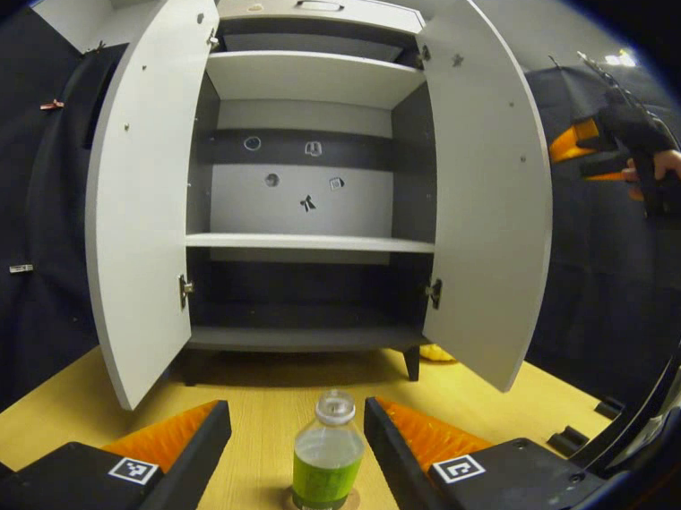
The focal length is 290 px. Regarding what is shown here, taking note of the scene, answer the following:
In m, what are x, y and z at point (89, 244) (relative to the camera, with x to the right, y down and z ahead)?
(-0.211, -0.014, 0.174)

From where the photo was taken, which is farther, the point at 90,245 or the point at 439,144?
the point at 439,144

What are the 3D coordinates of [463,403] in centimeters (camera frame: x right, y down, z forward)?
(25.6, 32.1, 45.5)

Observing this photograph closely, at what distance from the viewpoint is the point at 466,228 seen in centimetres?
43.8

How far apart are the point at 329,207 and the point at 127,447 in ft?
2.383

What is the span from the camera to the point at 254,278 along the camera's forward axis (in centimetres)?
69.3

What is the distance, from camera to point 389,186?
0.783 metres

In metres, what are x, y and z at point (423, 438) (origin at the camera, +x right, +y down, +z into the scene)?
(0.038, 0.084, 0.092)

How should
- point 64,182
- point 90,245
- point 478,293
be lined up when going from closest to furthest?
point 90,245 < point 478,293 < point 64,182

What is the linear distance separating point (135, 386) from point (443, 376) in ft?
1.954

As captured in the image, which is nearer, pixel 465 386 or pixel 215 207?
pixel 465 386

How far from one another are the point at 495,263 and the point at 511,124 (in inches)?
8.85

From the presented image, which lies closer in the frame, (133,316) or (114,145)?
(114,145)

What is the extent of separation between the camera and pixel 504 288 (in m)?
0.344

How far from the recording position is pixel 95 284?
179 mm

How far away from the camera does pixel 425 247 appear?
516mm

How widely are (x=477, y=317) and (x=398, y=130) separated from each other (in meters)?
0.593

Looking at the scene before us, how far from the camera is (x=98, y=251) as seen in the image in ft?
0.587

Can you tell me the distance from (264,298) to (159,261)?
1.326 ft

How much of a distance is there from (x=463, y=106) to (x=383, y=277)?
0.529 m

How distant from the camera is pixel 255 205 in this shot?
0.705 m

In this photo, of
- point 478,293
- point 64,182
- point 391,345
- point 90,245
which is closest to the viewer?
point 90,245

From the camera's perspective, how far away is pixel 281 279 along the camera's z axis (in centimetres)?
71.1
